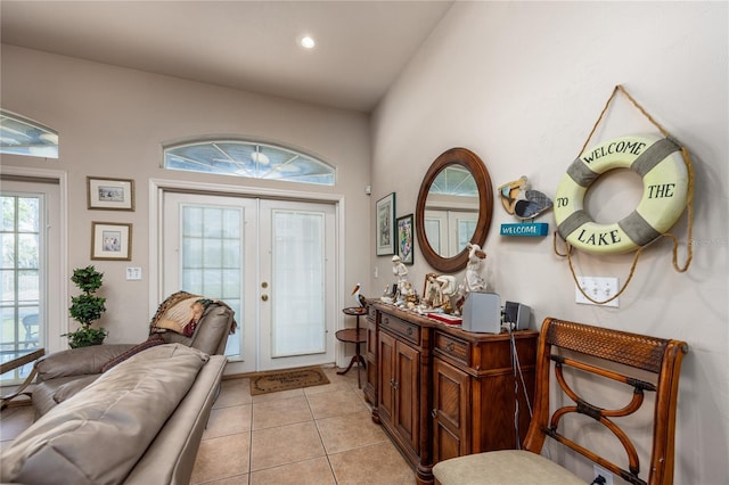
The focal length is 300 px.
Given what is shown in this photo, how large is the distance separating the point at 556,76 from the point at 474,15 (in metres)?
0.92

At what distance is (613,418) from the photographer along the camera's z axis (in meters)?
1.20

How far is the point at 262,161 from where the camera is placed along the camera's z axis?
3529 millimetres

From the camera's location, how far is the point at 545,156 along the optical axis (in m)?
1.50

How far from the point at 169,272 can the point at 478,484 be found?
3.28 metres

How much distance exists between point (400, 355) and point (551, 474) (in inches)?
41.4

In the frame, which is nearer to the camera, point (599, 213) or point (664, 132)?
point (664, 132)

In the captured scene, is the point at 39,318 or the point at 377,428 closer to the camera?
the point at 377,428

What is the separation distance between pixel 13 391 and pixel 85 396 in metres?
3.22

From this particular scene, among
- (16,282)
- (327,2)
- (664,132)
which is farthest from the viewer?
(16,282)

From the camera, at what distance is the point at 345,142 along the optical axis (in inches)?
149

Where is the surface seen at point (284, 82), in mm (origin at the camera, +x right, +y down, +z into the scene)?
(-848, -1691, 3188)

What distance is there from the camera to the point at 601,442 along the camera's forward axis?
123cm

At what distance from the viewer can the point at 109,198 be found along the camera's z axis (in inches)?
115

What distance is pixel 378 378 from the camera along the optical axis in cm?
239

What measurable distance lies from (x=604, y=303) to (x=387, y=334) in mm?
1371

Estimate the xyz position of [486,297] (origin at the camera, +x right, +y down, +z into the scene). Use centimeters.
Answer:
(60, 27, 147)

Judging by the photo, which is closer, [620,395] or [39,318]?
[620,395]

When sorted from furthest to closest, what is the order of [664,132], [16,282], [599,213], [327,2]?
1. [16,282]
2. [327,2]
3. [599,213]
4. [664,132]

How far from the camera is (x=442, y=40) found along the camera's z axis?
2.33 m

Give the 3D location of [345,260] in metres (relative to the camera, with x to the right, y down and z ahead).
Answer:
(-0.23, 0.22, 3.72)

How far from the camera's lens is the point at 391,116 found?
10.7 ft

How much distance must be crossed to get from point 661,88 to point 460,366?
4.46 feet
